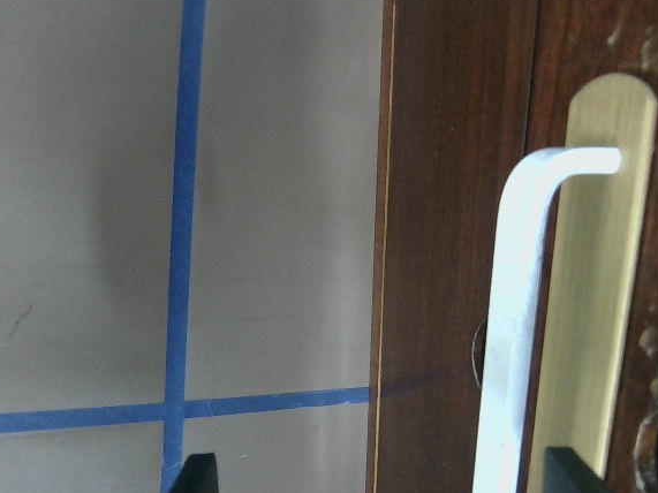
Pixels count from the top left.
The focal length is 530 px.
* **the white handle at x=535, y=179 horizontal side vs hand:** right
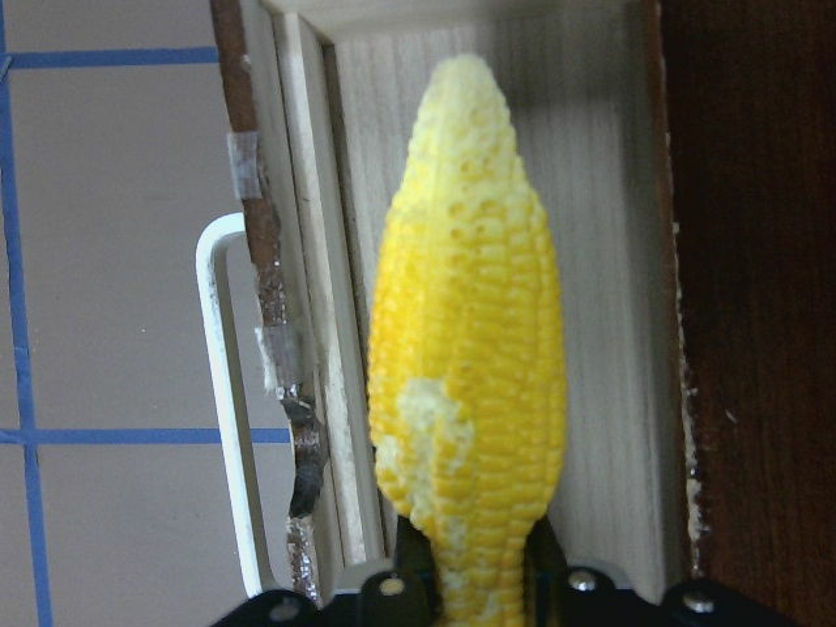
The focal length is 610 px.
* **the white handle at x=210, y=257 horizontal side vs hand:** left
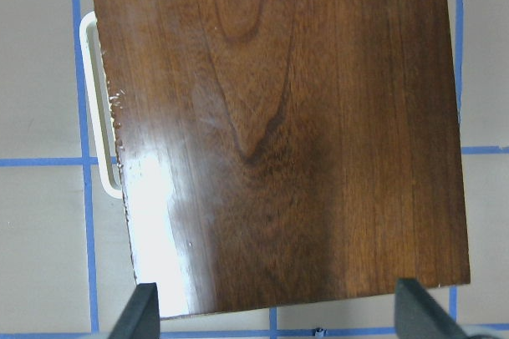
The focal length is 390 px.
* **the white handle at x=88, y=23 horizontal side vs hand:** left
